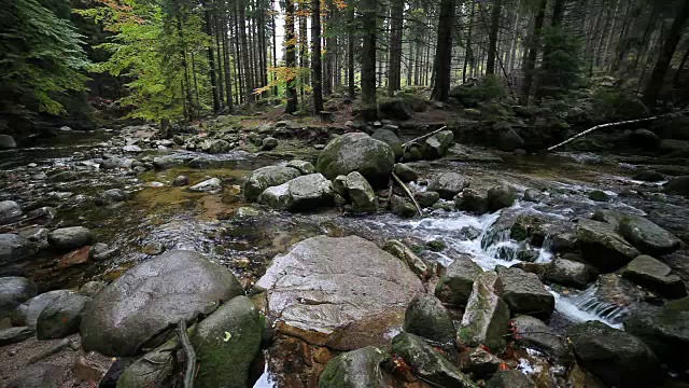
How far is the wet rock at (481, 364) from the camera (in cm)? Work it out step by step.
Edges: (460, 362), (502, 362)
True size ≈ 34.0 cm
Size in pixels = 502 - 460 = 42 px
Focal length ≈ 320 px
Distance from the camera = focal length · true size / size in pixels = 320 · 34.0 / 42 = 259.0 cm
